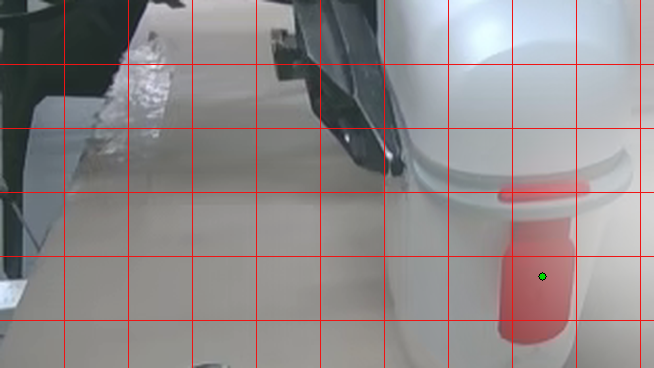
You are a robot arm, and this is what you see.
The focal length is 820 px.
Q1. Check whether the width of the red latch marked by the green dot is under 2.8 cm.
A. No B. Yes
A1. B

